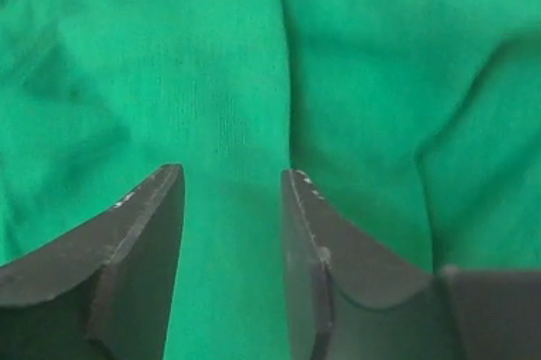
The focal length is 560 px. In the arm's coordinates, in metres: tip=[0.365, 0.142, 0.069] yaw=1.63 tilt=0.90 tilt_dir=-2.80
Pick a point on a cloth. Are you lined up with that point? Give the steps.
Cloth: pixel (39, 22)
Spot straight below the gripper: (286, 164)
Error right in the picture ≈ -0.102 m
Error up in the picture ≈ 0.054 m
Picture right, in the arm's axes = (cos(yaw), sin(yaw)) = (cos(1.63), sin(1.63)) = (-0.059, 0.998)
Picture up, in the arm's axes = (-sin(yaw), cos(yaw)) = (-0.998, -0.059)
Move = error right × picture right + error up × picture up = -0.102 × (-0.059, 0.998) + 0.054 × (-0.998, -0.059) = (-0.048, -0.105) m
Target = tip + move = (0.365, 0.142) + (-0.048, -0.105) = (0.317, 0.037) m
Length of the move = √((-0.048)² + (-0.105)²) = 0.115 m
Lined up (within 0.02 m)? 0.115 ≥ 0.02, so no
